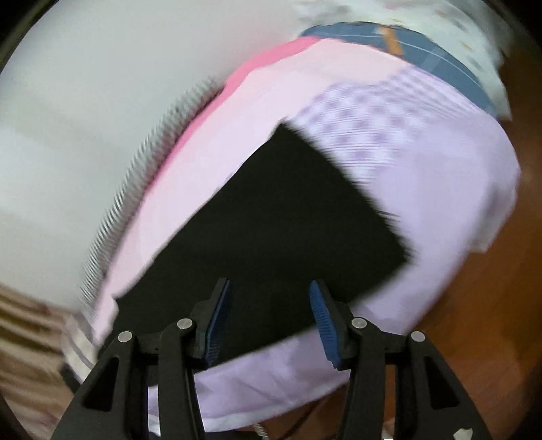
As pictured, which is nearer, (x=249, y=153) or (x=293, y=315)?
(x=293, y=315)

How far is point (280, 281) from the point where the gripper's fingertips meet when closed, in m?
0.03

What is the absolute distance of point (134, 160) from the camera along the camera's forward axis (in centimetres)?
44.6

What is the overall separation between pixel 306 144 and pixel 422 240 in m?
0.14

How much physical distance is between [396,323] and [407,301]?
0.049 feet

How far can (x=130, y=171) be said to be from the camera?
1.481 feet

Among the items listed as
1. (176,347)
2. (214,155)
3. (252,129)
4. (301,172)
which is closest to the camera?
(176,347)

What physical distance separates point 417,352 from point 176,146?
0.54m

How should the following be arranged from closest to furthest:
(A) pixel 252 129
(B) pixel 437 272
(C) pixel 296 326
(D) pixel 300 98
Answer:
(B) pixel 437 272, (C) pixel 296 326, (D) pixel 300 98, (A) pixel 252 129

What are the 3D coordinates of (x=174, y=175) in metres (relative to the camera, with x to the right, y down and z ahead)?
(-0.191, -0.110, 0.379)

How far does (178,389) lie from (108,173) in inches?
28.98

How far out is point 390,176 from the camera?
13.1 centimetres

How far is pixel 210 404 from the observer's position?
0.489 feet

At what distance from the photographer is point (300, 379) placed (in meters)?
0.12

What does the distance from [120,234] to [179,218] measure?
1.266 feet

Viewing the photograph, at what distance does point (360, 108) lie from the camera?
0.551 feet

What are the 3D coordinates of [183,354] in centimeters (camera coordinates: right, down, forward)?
(-3.1, 4.4, 6.0)

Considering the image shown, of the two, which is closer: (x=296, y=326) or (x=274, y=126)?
(x=296, y=326)

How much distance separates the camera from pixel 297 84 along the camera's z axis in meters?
0.24

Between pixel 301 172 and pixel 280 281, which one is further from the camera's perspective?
pixel 301 172

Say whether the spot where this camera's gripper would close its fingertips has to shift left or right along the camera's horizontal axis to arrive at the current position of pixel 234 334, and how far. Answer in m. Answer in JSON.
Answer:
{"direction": "left", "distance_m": 0.031}

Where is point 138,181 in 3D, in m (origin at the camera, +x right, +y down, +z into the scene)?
(-0.349, -0.130, 0.463)

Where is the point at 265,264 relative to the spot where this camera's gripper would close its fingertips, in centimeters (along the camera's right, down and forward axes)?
(-0.5, -0.8, 4.0)

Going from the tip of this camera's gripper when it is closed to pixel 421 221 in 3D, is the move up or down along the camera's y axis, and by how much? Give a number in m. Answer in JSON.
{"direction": "up", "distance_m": 0.042}

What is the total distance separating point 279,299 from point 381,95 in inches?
8.57

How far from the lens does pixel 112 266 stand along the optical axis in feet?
1.70

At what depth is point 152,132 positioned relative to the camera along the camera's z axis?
1.397ft
